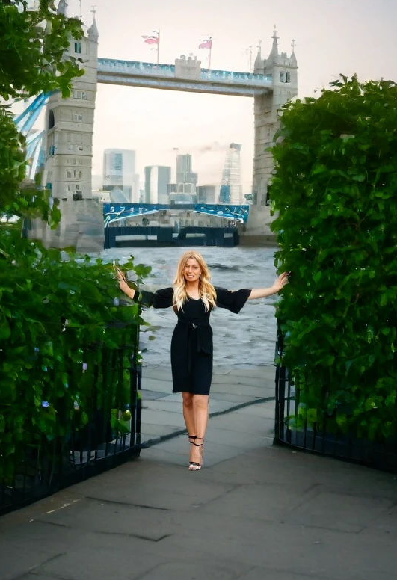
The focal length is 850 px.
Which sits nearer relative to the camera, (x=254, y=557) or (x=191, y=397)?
(x=254, y=557)

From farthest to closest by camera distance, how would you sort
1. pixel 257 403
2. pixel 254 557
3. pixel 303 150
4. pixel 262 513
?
pixel 257 403 > pixel 303 150 > pixel 262 513 > pixel 254 557

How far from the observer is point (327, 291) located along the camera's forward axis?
20.8ft

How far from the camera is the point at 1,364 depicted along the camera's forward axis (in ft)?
15.2

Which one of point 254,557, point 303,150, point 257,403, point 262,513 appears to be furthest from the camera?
point 257,403

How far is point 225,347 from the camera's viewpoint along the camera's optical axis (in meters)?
15.2

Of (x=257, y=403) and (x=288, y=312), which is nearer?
(x=288, y=312)

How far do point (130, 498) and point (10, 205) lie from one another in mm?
2045

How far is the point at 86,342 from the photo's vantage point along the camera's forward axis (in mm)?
5582

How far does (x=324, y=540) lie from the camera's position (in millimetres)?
4793

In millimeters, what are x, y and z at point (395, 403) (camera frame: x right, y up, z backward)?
(1384, -793, -5984)

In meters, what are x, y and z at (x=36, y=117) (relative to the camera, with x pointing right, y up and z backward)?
(-4.10, 4.36, -21.47)

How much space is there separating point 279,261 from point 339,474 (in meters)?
1.71

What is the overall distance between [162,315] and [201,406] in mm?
15048

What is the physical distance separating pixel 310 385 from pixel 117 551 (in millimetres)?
2589

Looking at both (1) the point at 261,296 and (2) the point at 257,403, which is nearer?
(1) the point at 261,296

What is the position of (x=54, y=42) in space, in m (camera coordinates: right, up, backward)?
(-0.93, 1.60, -5.46)

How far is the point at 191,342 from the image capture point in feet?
21.6

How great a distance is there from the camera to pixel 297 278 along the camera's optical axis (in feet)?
21.7

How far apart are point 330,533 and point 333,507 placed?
0.56 metres

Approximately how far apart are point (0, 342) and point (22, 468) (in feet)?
3.82

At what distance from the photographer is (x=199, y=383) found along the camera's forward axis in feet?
21.4

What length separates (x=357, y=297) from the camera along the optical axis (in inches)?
242
